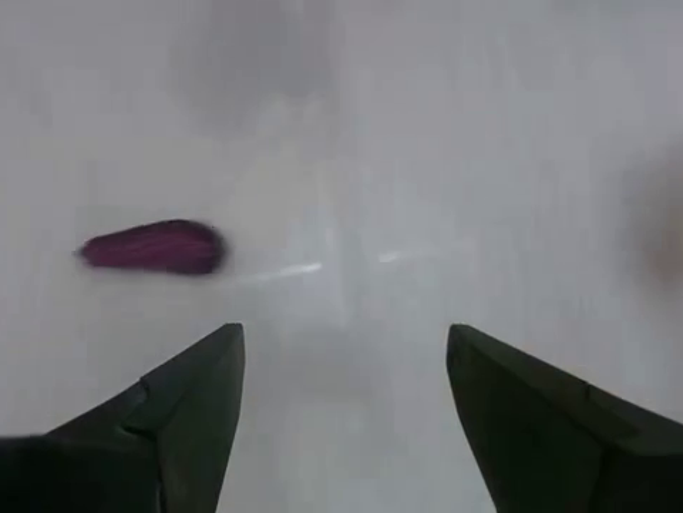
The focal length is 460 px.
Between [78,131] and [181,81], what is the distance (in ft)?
0.169

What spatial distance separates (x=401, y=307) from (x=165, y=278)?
0.109 metres

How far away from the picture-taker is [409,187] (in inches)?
9.01

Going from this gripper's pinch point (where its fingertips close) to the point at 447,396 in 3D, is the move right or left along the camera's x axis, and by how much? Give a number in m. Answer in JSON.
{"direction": "right", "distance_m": 0.047}

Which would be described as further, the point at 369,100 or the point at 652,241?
the point at 652,241

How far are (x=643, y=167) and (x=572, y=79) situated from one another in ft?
0.198

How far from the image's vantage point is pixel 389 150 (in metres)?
0.229

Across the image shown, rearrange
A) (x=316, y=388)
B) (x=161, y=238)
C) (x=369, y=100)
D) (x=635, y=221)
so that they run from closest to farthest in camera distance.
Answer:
(x=161, y=238)
(x=316, y=388)
(x=369, y=100)
(x=635, y=221)

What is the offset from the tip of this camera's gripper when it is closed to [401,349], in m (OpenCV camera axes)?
(0.025, 0.024, 0.109)

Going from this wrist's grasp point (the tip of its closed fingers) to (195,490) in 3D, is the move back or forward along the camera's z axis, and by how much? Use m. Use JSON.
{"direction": "back", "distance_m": 0.038}

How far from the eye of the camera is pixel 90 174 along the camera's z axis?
0.652 feet

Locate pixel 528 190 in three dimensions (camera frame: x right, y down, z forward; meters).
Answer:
(0.094, -0.033, 0.242)

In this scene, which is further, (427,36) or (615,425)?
(427,36)

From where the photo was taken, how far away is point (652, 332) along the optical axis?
0.809 ft

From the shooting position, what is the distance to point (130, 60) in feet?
0.683

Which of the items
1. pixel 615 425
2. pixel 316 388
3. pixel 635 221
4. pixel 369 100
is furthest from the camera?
pixel 635 221

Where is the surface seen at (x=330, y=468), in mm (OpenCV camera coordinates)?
(-5, 94, 206)

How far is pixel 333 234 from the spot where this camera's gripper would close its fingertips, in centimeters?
11.3

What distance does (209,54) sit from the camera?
0.216m

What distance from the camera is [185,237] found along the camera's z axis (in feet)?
0.607

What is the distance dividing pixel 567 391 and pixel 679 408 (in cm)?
22.2

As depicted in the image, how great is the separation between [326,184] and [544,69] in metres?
0.134

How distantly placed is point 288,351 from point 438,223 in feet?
0.312

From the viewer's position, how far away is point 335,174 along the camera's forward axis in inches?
8.75

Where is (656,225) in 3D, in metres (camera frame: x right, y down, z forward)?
(0.165, -0.016, 0.254)

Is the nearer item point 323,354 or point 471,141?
point 323,354

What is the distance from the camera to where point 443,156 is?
0.235m
